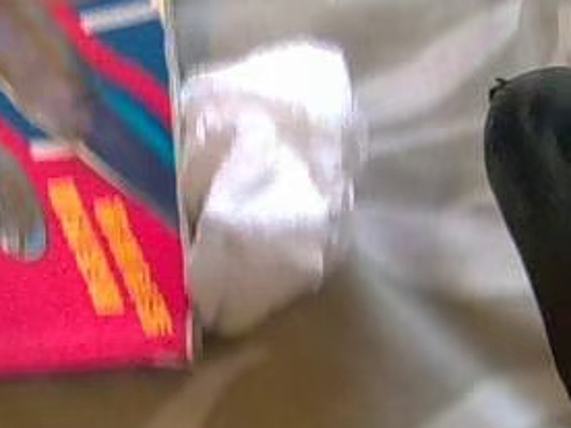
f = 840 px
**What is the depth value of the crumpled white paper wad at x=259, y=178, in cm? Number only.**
15.7

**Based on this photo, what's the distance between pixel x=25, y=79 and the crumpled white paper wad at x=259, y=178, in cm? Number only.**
5.1

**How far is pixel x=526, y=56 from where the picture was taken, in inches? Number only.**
6.5

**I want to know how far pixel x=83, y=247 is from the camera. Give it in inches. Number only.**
6.4

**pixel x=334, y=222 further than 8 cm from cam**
yes

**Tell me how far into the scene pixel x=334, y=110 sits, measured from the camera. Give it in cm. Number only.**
16.3

